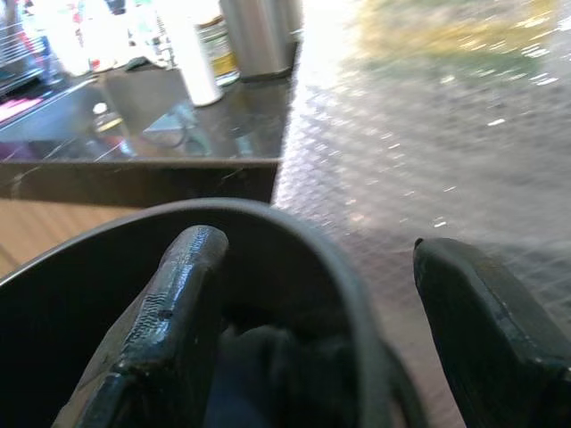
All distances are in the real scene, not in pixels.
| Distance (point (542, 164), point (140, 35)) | 40 in. |
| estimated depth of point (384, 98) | 7 in. |
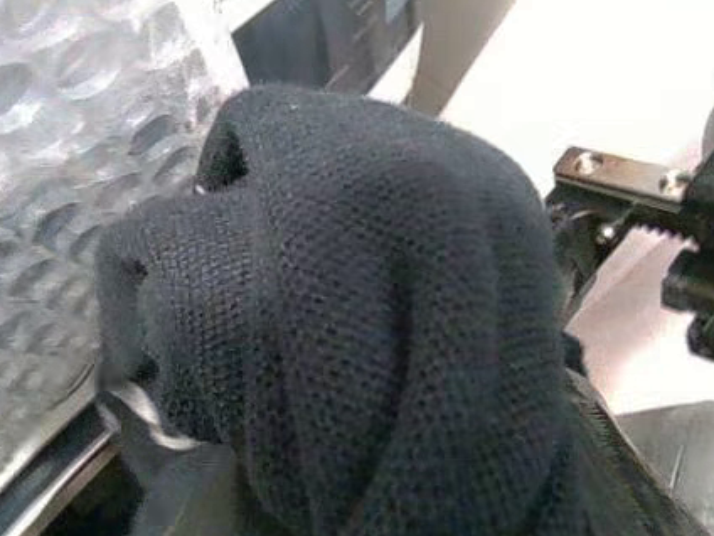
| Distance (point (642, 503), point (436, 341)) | 1 in. |
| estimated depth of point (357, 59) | 14 in. |
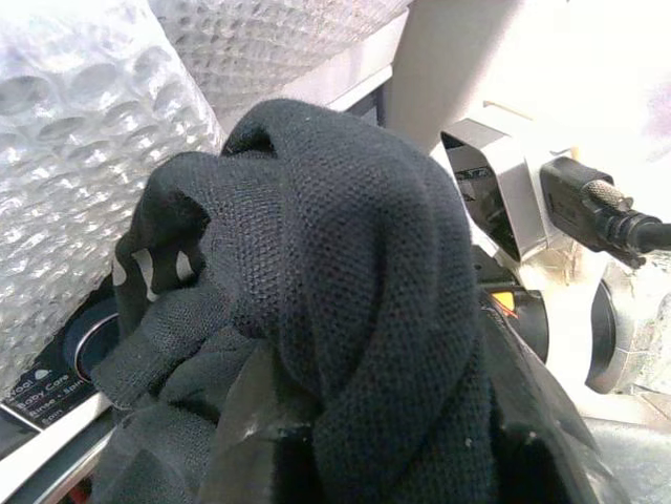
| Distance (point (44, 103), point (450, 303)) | 3 in. |
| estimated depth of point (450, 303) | 2 in. |
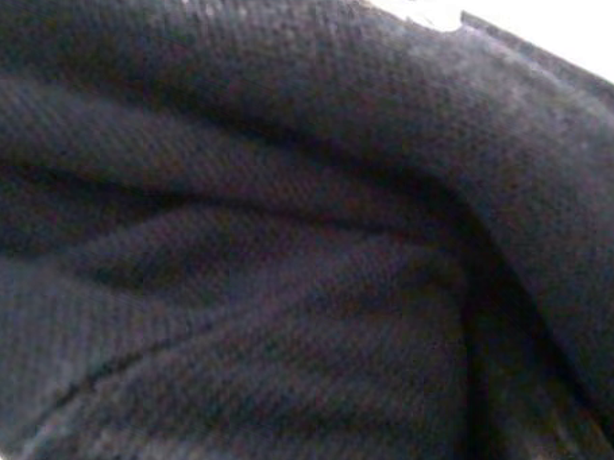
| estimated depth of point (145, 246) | 2 in. |
